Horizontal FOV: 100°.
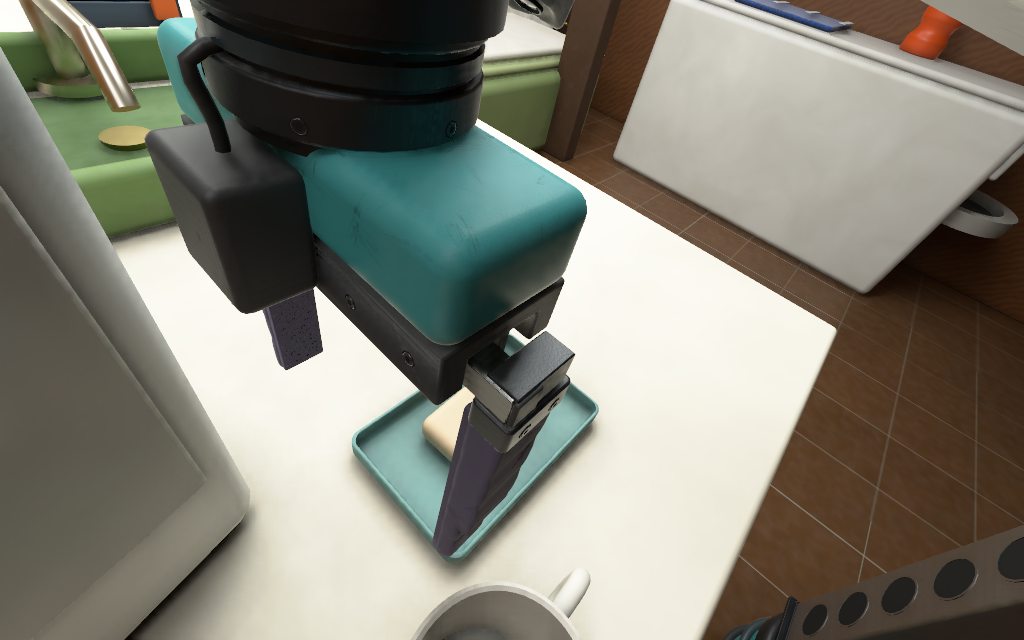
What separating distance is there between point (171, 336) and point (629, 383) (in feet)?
1.382

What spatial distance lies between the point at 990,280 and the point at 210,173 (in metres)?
3.718

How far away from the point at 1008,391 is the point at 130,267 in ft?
10.338

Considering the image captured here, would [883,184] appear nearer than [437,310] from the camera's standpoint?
No

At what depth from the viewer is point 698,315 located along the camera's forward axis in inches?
21.17

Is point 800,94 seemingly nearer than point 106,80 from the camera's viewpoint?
No

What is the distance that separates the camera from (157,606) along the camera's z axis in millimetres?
251

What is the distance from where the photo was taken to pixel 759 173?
7.910ft

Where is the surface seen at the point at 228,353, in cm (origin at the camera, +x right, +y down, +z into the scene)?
(-24.5, 2.9, 37.4)

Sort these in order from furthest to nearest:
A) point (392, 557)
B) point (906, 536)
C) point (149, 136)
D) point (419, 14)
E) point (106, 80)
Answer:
point (906, 536)
point (106, 80)
point (392, 557)
point (149, 136)
point (419, 14)

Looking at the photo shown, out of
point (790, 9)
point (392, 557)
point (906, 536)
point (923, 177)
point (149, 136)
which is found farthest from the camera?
point (790, 9)

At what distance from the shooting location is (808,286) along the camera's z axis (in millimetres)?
2328

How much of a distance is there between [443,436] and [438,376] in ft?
0.810

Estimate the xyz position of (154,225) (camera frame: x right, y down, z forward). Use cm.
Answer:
(-37.7, -10.0, 45.8)

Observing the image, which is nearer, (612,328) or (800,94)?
(612,328)

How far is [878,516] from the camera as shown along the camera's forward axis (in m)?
1.415

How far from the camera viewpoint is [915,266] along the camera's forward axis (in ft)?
8.847

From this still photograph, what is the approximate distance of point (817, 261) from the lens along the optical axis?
241.3cm

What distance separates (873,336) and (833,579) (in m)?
1.390

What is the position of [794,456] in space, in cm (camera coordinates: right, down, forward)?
(99.0, 47.8, 151.9)

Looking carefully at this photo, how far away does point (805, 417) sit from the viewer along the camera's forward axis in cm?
165.8

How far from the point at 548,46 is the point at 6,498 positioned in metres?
2.874

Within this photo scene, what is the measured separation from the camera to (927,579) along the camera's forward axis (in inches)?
25.50
